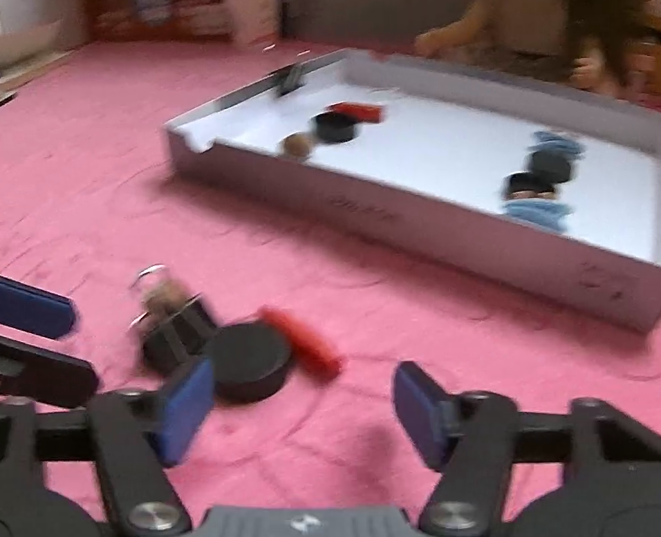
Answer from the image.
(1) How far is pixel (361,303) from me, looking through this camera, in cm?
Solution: 22.8
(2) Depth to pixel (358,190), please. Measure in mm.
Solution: 248
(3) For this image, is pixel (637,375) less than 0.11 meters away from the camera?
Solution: no
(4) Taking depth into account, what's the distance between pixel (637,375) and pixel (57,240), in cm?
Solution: 30.7
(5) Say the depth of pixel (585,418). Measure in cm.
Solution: 8.4
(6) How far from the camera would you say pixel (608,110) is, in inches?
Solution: 13.9
